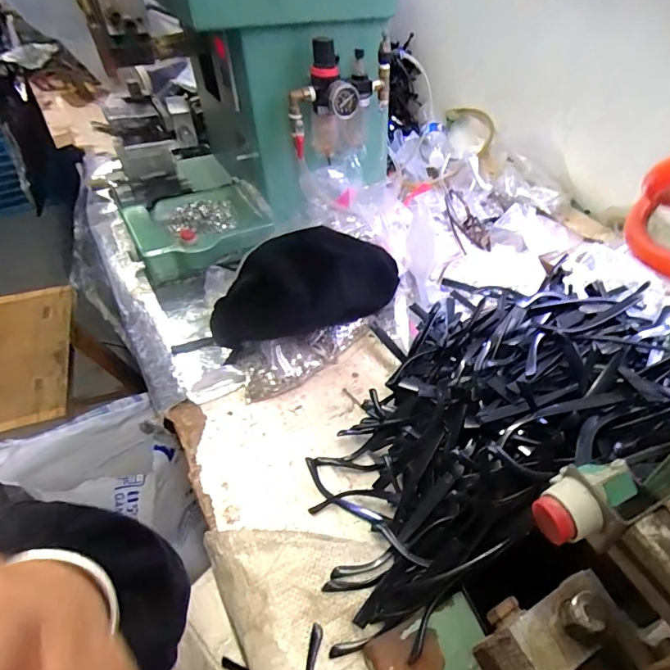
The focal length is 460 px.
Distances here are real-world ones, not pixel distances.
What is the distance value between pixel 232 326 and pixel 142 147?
48.5cm

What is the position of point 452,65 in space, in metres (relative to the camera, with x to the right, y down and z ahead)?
(0.350, -0.789, 1.355)

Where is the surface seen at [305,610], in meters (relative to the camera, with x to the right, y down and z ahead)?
(-0.025, 0.245, 0.402)

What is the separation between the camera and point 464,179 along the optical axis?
101.6cm

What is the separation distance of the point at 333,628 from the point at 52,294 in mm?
1149

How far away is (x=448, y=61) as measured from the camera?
1.361 m

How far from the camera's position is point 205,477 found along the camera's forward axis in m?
0.540

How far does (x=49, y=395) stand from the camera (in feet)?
3.338

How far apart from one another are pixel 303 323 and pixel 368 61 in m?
0.443

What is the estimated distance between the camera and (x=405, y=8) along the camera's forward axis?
4.484ft

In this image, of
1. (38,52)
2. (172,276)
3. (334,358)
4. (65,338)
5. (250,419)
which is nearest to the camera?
(250,419)

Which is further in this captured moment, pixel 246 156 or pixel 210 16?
pixel 246 156

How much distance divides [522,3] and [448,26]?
0.240 m

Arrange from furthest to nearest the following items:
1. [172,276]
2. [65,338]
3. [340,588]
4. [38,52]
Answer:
[38,52], [65,338], [172,276], [340,588]

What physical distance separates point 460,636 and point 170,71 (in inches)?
65.27

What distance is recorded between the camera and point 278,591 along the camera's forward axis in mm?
411

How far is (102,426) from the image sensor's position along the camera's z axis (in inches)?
31.75

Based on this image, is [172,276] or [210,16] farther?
[172,276]

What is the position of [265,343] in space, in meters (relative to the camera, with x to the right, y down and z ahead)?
(-0.088, 0.013, 0.622)

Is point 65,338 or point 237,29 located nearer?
point 237,29

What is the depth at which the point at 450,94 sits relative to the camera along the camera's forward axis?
140.2cm

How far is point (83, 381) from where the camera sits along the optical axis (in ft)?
6.162

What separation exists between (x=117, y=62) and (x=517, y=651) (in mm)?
951
